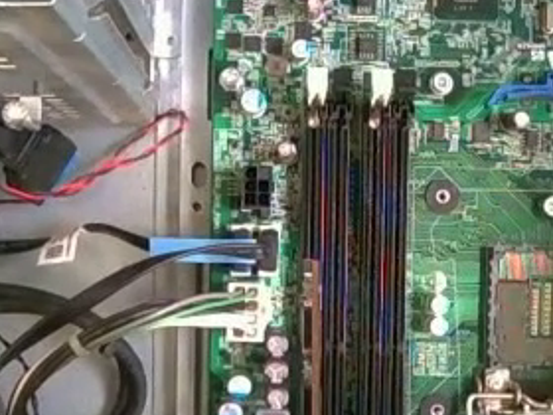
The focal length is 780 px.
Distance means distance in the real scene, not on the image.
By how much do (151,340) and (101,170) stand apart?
6.3cm

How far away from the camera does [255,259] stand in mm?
248

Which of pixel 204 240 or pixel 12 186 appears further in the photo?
pixel 204 240

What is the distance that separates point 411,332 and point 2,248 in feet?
0.483

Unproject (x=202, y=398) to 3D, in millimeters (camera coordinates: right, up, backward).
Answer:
(-26, -67, -270)

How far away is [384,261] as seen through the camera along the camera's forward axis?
26.6 cm

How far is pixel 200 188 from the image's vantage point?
0.919 feet

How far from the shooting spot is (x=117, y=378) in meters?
0.278

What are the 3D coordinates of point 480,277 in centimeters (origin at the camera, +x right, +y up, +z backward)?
(7.1, -2.5, -27.3)

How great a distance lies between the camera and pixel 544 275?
272 millimetres

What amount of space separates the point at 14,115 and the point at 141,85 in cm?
4.5

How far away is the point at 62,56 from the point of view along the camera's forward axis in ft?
0.586

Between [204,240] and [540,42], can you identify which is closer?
[204,240]

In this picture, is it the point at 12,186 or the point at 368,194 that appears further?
the point at 368,194

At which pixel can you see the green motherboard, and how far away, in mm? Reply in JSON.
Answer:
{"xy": [550, 163], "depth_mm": 276}

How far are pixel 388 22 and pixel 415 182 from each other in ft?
0.183

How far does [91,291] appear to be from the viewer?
0.738 feet

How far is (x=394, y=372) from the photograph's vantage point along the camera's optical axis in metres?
0.265
